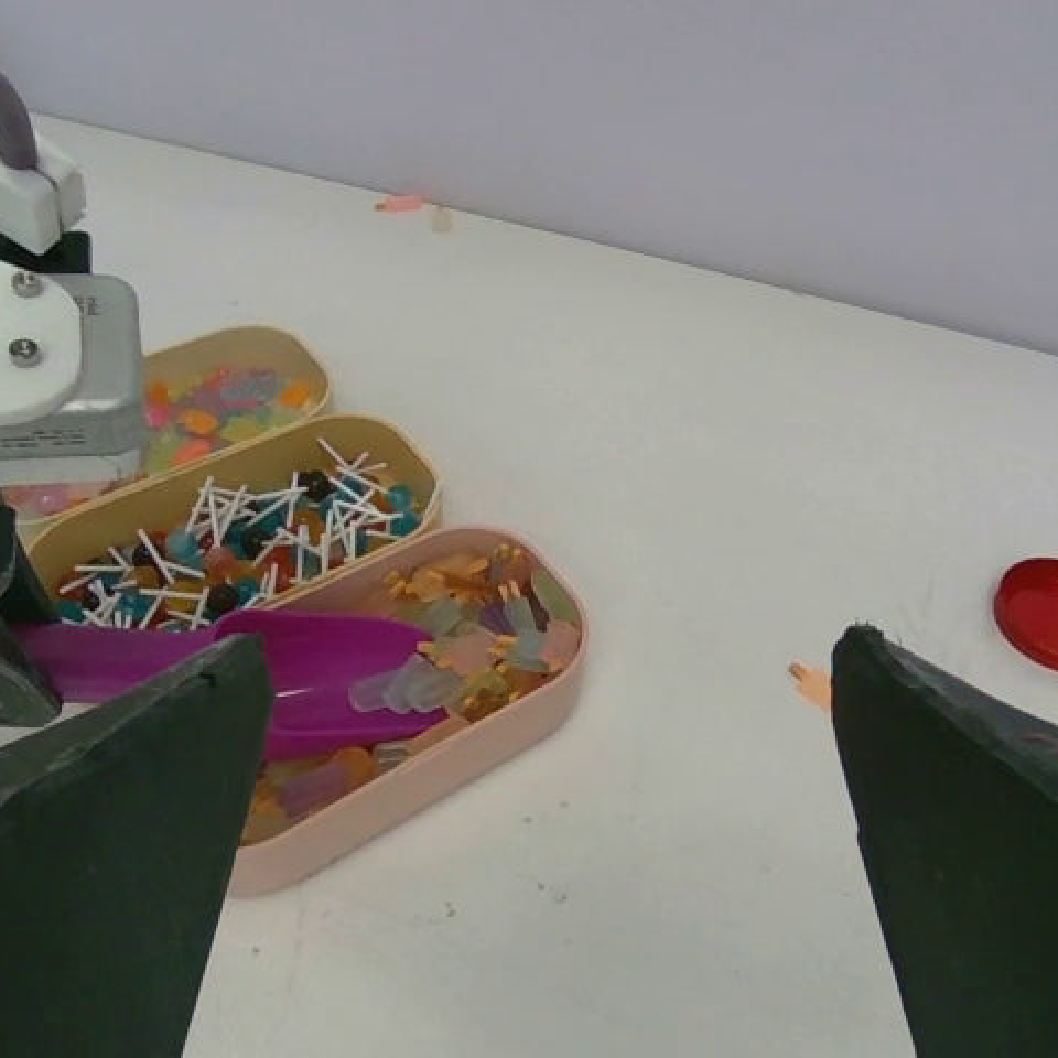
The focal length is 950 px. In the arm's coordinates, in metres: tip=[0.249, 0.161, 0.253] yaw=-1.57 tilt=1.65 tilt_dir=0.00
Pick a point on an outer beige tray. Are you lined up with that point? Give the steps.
Outer beige tray: pixel (278, 860)
Spot straight below the gripper: below the picture
Error right in the picture ≈ -0.096 m
Error up in the picture ≈ 0.065 m
Picture right, in the arm's axes = (cos(yaw), sin(yaw)) = (cos(-1.57), sin(-1.57)) = (0.001, -1.000)
Picture up, in the arm's axes = (-sin(yaw), cos(yaw)) = (1.000, 0.001)
Move = error right × picture right + error up × picture up = -0.096 × (0.001, -1.000) + 0.065 × (1.000, 0.001) = (0.065, 0.096) m
Target = tip + move = (0.249, 0.161) + (0.065, 0.096) = (0.314, 0.257) m
Length of the move = √(0.065² + 0.096²) = 0.116 m
Lined up (within 0.02 m)? 0.116 ≥ 0.02, so no
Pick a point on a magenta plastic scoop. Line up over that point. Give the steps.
Magenta plastic scoop: pixel (331, 651)
Spot straight below the gripper: below the picture
Error right in the picture ≈ -0.088 m
Error up in the picture ≈ 0.150 m
Picture right, in the arm's axes = (cos(yaw), sin(yaw)) = (cos(-1.57), sin(-1.57)) = (0.001, -1.000)
Picture up, in the arm's axes = (-sin(yaw), cos(yaw)) = (1.000, 0.001)
Move = error right × picture right + error up × picture up = -0.088 × (0.001, -1.000) + 0.150 × (1.000, 0.001) = (0.150, 0.088) m
Target = tip + move = (0.249, 0.161) + (0.150, 0.088) = (0.399, 0.249) m
Length of the move = √(0.150² + 0.088²) = 0.174 m
Lined up before moving (within 0.02 m)? 0.174 ≥ 0.02, so no
